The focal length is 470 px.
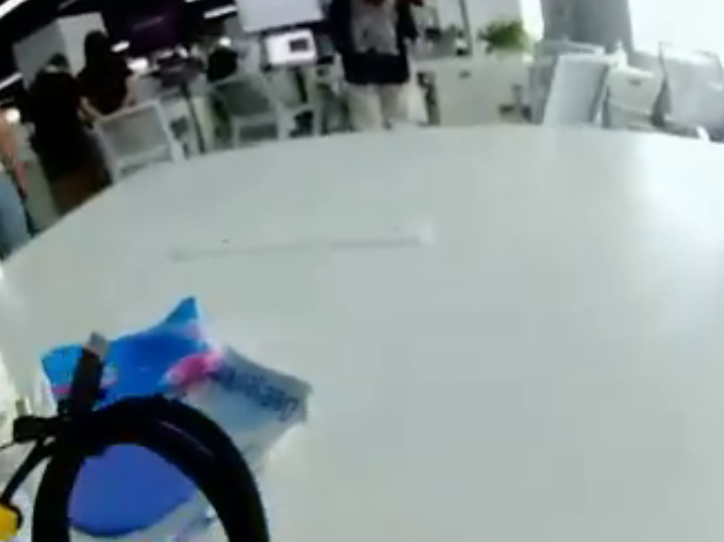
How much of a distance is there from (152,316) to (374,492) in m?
0.29

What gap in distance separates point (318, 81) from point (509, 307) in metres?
3.19

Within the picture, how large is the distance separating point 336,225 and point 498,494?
38.5 cm

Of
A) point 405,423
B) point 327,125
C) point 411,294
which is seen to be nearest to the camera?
point 405,423

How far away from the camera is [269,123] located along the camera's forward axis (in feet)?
9.29

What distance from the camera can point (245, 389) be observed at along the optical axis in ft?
0.93

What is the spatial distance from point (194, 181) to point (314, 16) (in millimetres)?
2719

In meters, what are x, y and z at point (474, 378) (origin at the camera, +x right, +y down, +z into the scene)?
(0.074, 0.066, 0.293)

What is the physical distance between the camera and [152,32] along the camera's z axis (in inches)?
117.85

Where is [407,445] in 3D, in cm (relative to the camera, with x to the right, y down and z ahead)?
(2.8, 9.5, 25.0)

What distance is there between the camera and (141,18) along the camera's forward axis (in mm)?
2965

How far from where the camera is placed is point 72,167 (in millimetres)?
2903

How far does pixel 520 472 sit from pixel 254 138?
298.9 cm

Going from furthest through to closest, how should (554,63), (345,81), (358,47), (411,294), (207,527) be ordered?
(345,81) → (358,47) → (554,63) → (411,294) → (207,527)

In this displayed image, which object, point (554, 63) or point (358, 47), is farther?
point (358, 47)

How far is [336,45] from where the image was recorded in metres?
2.56

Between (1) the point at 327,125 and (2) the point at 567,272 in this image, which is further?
(1) the point at 327,125

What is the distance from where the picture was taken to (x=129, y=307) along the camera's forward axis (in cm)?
43.8

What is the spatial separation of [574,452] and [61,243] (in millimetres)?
807

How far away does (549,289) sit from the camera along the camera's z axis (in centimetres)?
37.9

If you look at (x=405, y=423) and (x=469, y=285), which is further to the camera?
(x=469, y=285)

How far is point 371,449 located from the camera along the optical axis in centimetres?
24.9

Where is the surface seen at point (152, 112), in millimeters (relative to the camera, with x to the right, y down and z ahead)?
(-1197, -1008, 2540)
